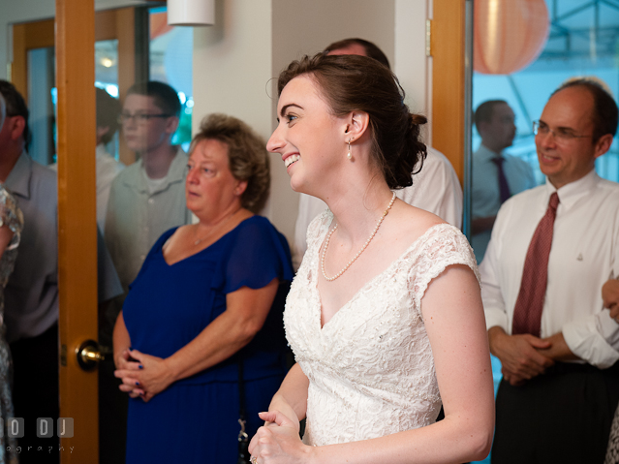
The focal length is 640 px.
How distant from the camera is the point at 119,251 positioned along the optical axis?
2.51 m

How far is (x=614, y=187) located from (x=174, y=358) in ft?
5.40

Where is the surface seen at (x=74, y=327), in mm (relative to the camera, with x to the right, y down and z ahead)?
(-820, 334, 2221)

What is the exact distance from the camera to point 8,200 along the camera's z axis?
207 centimetres

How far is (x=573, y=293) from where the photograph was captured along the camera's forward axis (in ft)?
7.36

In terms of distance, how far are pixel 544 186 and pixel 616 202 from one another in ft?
0.91

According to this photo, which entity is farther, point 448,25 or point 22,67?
point 448,25

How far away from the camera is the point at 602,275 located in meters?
2.21

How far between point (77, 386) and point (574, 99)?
2074 millimetres

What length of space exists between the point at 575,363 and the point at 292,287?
1235mm

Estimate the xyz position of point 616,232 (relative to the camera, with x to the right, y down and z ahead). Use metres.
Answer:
(1.06, 0.00, 2.21)

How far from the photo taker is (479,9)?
2616 millimetres

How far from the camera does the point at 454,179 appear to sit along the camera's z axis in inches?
90.6

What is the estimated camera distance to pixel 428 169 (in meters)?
2.23

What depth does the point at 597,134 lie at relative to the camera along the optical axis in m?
2.33

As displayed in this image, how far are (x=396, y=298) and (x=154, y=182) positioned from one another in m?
1.68

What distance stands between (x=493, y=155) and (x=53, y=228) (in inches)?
67.9

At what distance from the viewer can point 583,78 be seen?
2.38 m

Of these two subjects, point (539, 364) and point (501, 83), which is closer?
point (539, 364)

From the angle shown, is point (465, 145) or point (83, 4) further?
point (465, 145)

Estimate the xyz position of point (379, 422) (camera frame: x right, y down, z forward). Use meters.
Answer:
(0.14, 0.38, 1.29)
